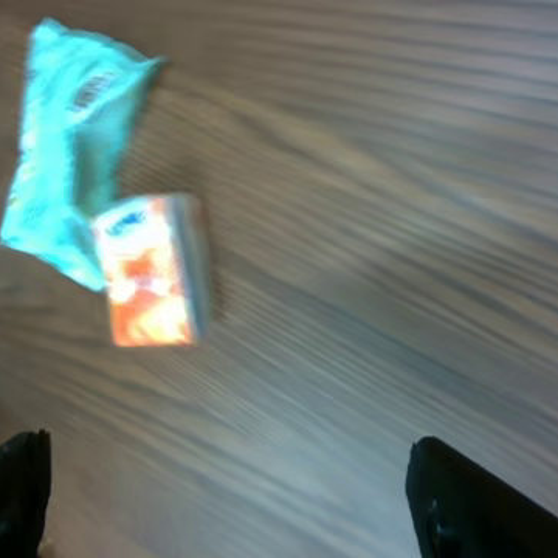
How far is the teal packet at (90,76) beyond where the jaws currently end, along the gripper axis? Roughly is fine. 20 cm
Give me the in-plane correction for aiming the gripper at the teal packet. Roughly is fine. left by 7 cm and up by 6 cm
